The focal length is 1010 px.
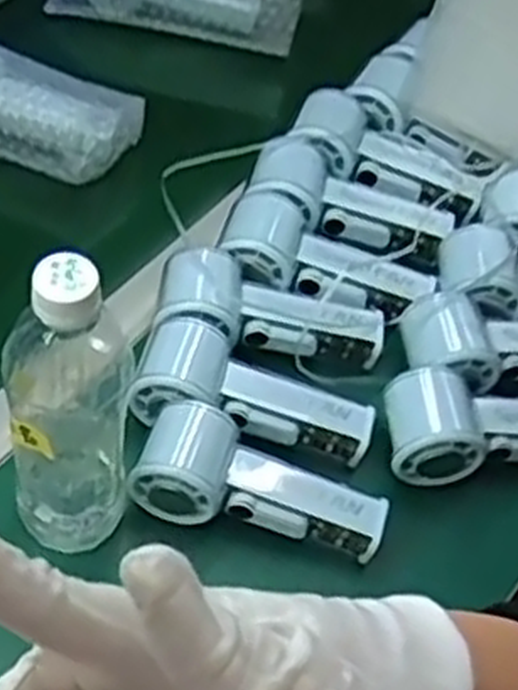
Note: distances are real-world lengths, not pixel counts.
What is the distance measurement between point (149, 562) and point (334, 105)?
638mm

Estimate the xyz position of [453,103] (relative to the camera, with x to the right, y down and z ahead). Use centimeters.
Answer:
(14.5, -18.0, 81.4)

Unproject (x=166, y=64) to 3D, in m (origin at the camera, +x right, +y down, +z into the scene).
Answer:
(-0.085, -0.251, 0.947)

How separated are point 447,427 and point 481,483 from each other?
2.64 inches

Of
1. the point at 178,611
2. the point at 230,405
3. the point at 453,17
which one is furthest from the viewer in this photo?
the point at 453,17

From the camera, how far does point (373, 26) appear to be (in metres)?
1.119

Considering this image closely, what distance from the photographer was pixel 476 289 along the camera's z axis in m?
0.715

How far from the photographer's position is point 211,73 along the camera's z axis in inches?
37.24

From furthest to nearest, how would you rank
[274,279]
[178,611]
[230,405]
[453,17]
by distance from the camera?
[453,17] > [274,279] > [230,405] > [178,611]

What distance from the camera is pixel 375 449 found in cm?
65.9

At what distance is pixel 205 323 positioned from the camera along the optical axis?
2.167ft

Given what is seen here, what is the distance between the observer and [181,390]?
2.063 feet

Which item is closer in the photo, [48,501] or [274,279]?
[48,501]

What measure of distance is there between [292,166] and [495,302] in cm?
17.3

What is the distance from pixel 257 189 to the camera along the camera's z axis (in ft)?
2.444

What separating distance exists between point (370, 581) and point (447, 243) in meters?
0.249

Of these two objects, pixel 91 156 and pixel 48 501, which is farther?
pixel 91 156

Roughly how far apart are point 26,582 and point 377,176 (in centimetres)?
61.0

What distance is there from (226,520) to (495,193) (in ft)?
1.107

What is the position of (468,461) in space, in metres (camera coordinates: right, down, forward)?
(0.131, 0.074, 0.647)

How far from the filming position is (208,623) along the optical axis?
0.695 feet

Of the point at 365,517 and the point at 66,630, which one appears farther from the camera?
the point at 365,517

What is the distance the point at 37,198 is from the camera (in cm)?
82.2
